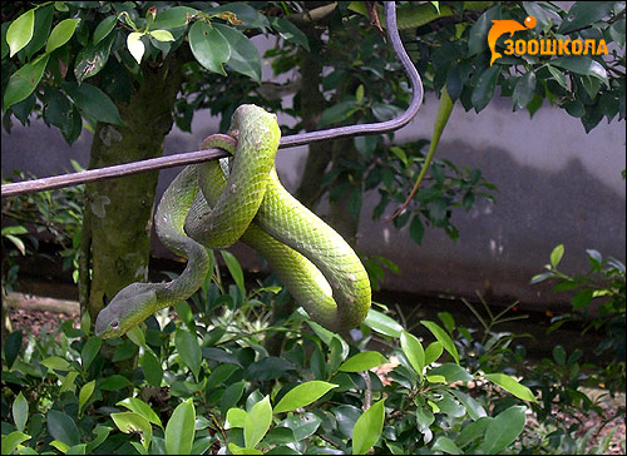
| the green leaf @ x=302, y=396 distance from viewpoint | 76.8 cm. |
